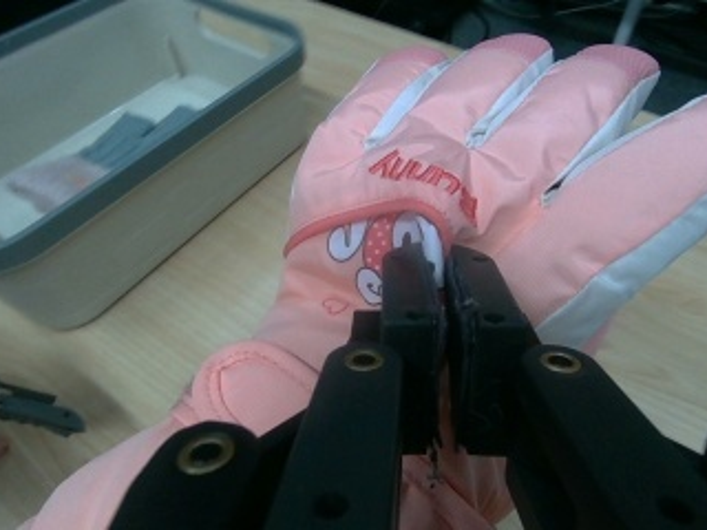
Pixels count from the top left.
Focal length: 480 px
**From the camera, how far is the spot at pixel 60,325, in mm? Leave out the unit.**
308

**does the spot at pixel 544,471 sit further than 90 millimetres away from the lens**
no

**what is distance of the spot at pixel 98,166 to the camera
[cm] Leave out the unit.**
34.9

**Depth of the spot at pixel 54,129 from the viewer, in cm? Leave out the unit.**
41.8

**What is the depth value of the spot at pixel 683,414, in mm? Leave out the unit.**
257

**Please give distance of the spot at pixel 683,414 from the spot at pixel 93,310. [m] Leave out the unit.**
0.358

